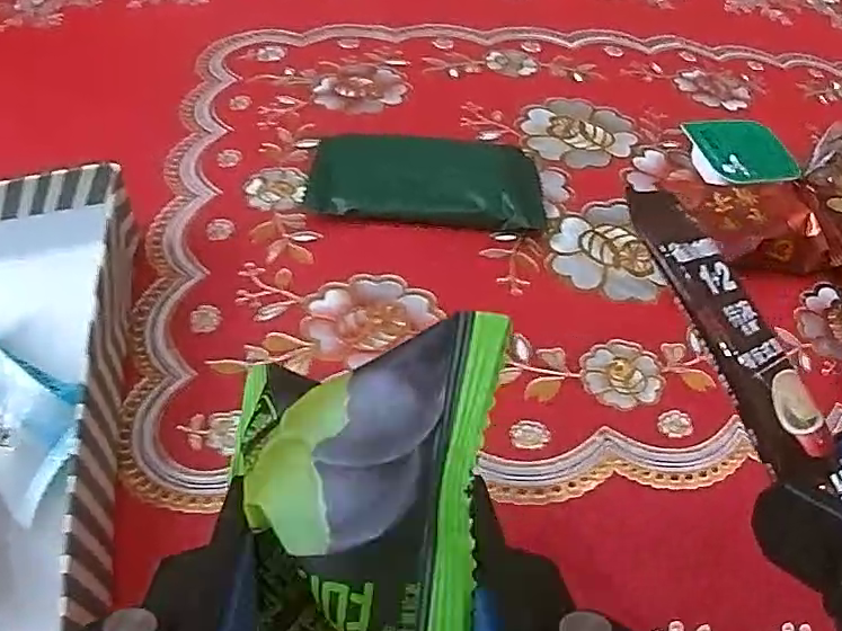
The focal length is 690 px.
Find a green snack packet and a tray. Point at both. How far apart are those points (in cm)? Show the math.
Green snack packet: at (382, 178), depth ≈ 27.5 cm
Tray: at (44, 245), depth ≈ 25.7 cm
Difference across the image ≈ 13.8 cm
Depth difference = 27.5 - 25.7 = 1.8 cm
Distance = sqrt(difference across the image^2 + depth difference^2) = sqrt(13.8^2 + 1.8^2) = 13.9 cm
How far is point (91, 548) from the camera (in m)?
0.170
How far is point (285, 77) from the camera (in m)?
0.339
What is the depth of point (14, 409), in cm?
19.3
